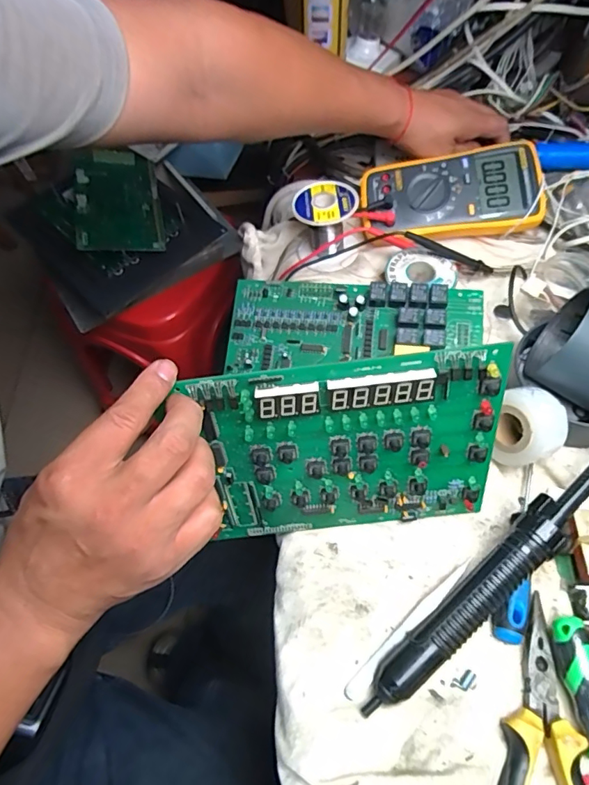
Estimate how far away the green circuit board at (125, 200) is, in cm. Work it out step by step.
Edges: (119, 150), (119, 252)
Real size ≈ 15.1 cm
Size in the image = 252 - 150 = 102 px
Focal length ≈ 490 px
Distance = focal length · real size / size in the image = 490 · 15.1 / 102 = 72.5 cm
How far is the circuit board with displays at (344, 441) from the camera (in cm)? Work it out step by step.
Edges: (174, 391), (512, 351)
Real size ≈ 23.4 cm
Size in the image = √((512 - 174)² + (391 - 351)²) = 340 px
Distance = focal length · real size / size in the image = 490 · 23.4 / 340 = 33.7 cm
